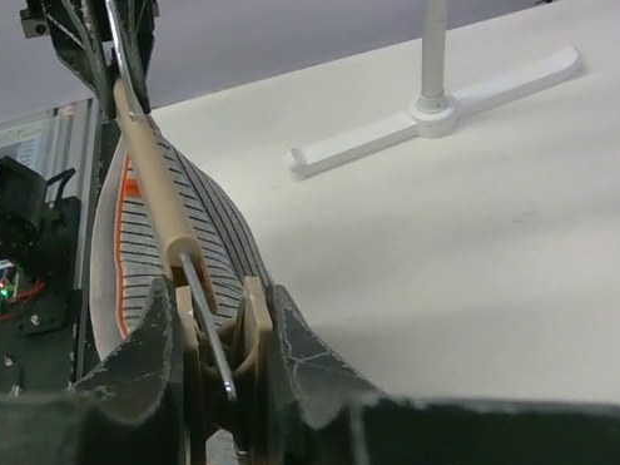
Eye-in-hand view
- Let me check the distance from the surface at column 204, row 312 to the surface at column 62, row 89. Measure in centimeters.
- Approximately 81.4 cm.
- Under 54 cm from the camera, the surface at column 232, row 120? Reply YES or NO.
- NO
- What's the depth to the surface at column 80, row 135? Measure in centimeters.
- It's about 77.9 cm away.
- Which is closer: the surface at column 62, row 89, the surface at column 204, row 312?
- The surface at column 204, row 312 is closest.
- What depth does the camera see the surface at column 420, row 3 at? Measure in centimeters.
- Roughly 81.7 cm.
- Compute the depth of the surface at column 293, row 38 in camera coordinates. Measure in centimeters.
- I'd say 82.1 cm.
- Estimate the distance that separates the surface at column 80, row 135 and the surface at column 532, row 261. Measure in centimeters.
- ~62.6 cm
- The surface at column 532, row 261 is how far from the camera? Measure in centimeters.
- The depth is 56.0 cm.
